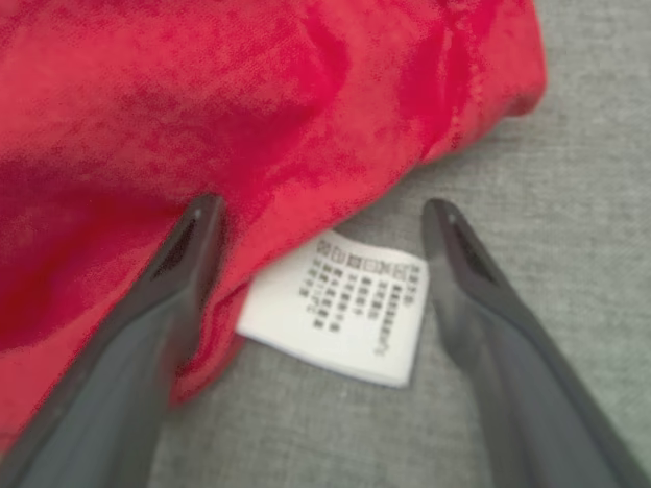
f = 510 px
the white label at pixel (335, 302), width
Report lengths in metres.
Roughly 0.03m.
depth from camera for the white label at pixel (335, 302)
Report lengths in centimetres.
9cm.
